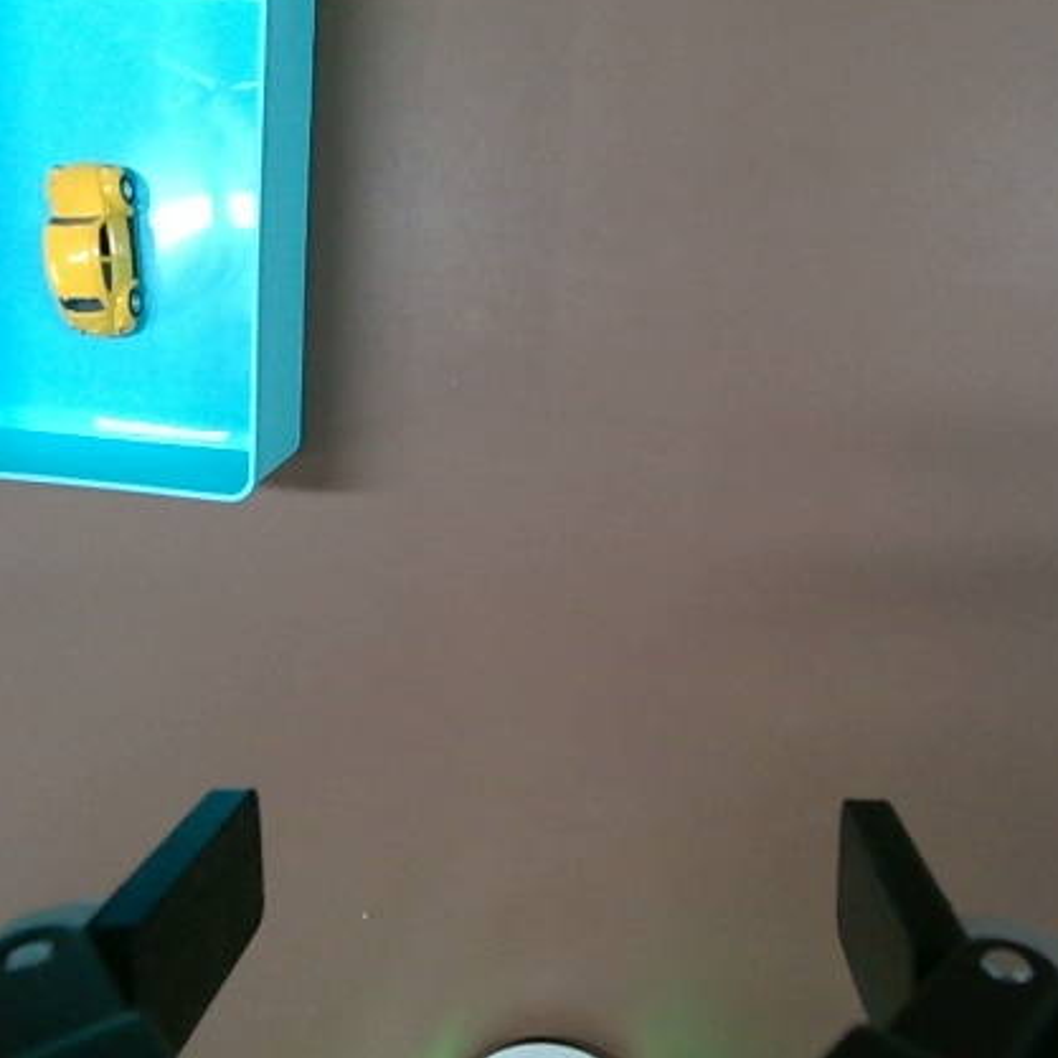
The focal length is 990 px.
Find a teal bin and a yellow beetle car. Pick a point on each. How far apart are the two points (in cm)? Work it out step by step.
Teal bin: pixel (16, 21), depth ≈ 60.0 cm
Yellow beetle car: pixel (90, 257), depth ≈ 59.0 cm
Offset across the image ≈ 15.7 cm
Depth offset = 60.0 - 59.0 = 1.0 cm
Distance = sqrt(offset across the image^2 + depth offset^2) = sqrt(15.7^2 + 1.0^2) = 15.7 cm
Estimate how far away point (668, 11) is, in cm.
58.6
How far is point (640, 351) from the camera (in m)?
0.622
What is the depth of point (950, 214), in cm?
60.1
